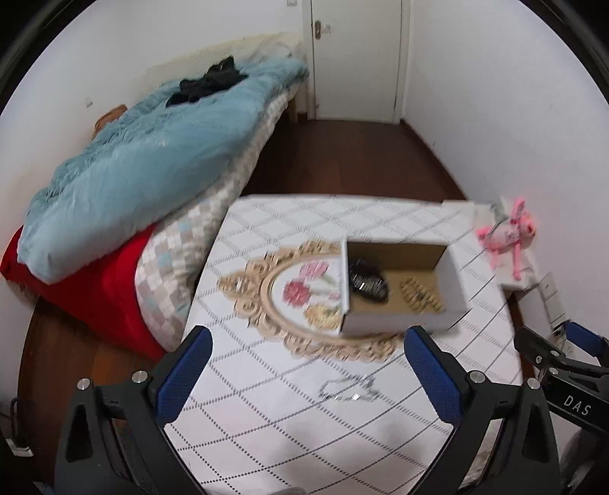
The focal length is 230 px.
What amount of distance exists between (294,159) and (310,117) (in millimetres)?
892

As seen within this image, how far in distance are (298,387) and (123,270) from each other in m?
0.369

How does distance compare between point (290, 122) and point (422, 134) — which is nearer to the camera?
point (422, 134)

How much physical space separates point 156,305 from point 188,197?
252 mm

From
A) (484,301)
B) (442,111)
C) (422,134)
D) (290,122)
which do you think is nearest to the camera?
(484,301)

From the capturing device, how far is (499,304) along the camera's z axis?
32.4 cm

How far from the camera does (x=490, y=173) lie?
83.5 cm

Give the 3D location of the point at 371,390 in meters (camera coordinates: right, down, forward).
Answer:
(0.086, 0.175, 0.267)

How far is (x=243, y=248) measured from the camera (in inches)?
16.83

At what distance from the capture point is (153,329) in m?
0.370

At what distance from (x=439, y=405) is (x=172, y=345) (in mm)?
467

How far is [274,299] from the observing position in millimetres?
360

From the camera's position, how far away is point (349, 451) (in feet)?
0.709

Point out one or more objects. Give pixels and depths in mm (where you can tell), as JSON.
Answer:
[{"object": "gold chain", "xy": [421, 295]}, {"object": "open white cardboard box", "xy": [396, 324], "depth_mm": 286}, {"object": "blue blanket", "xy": [152, 160], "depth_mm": 379}, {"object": "white checked cloth", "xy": [305, 438], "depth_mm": 231}, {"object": "silver necklace", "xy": [350, 390]}, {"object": "black bracelet", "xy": [367, 286]}]

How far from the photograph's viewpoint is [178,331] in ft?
1.220

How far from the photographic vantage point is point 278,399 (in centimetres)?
26.5

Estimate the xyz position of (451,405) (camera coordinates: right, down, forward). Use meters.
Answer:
(0.051, 0.051, 0.058)

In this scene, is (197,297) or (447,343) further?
(197,297)
